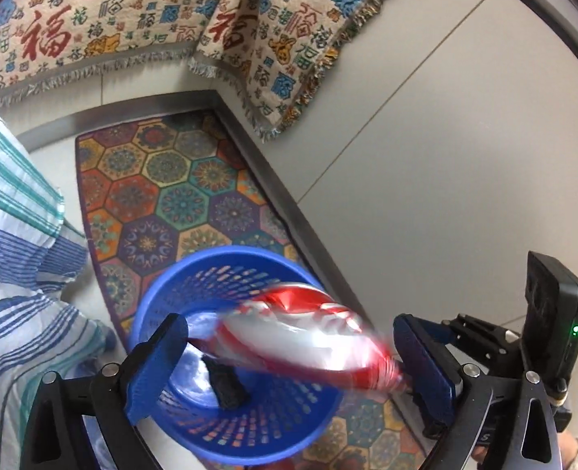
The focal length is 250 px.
### What distance is the blue perforated basket seen at <251, 436> from the camera at? If it isn't there, say not visible.
243 millimetres.

### How far back from the lens is pixel <395, 291>?
448 millimetres.

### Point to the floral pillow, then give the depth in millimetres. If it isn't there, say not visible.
not visible

### Need depth of the grey metal strip seen at <283, 195> from the camera. If it isn't there, say not visible.
628 millimetres.

